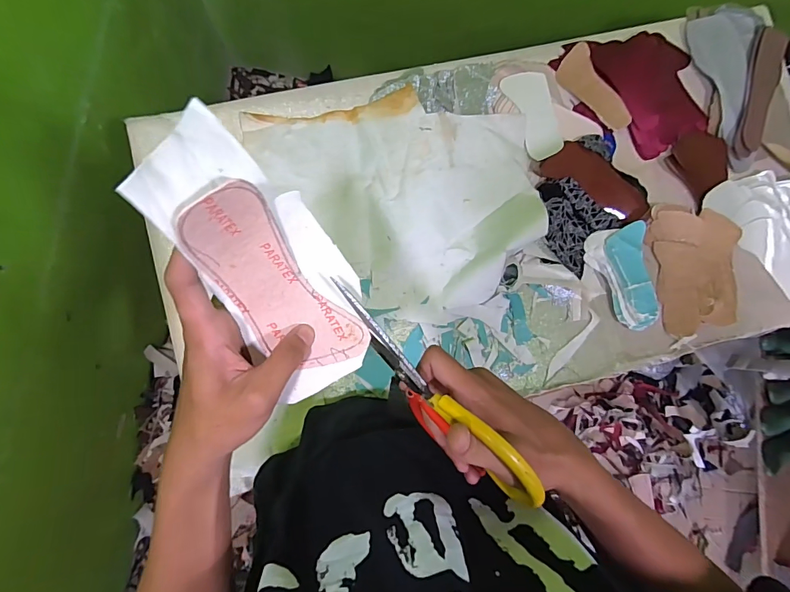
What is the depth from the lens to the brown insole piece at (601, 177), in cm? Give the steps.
Edge pixels: (547, 157), (648, 212)
Real size parallel to the image plane: about 20.0 cm
Size in the image = sqrt((648 - 547)^2 + (212 - 157)^2) = 115 px
Focal length: about 420 px
Depth = focal length * real size / size in the image = 420 * 20.0 / 115 = 73.0 cm
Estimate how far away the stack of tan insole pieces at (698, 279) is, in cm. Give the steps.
Edge pixels: (681, 206), (681, 339)
Real size parallel to the image plane: about 23.1 cm
Size in the image = 339 - 206 = 133 px
Depth = focal length * real size / size in the image = 420 * 23.1 / 133 = 72.9 cm
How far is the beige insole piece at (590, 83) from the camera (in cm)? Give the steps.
Edge pixels: (573, 46), (624, 128)
Real size parallel to the image plane: about 17.5 cm
Size in the image = sqrt((624 - 573)^2 + (128 - 46)^2) = 97 px
Depth = focal length * real size / size in the image = 420 * 17.5 / 97 = 75.8 cm
